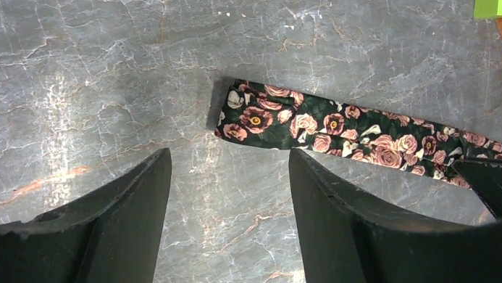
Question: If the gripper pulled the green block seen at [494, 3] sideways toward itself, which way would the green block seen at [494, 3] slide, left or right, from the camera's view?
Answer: left

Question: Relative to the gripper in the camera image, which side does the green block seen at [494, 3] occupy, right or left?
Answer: right

